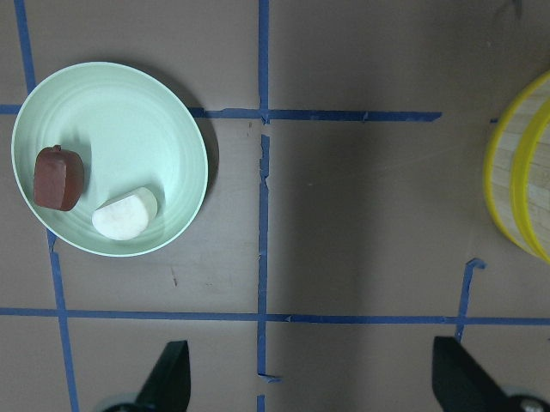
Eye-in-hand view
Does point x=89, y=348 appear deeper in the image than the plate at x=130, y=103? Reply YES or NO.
YES
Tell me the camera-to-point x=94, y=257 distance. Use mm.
461
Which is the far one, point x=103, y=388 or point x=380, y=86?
point x=103, y=388
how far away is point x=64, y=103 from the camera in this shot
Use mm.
405
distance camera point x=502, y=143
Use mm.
400
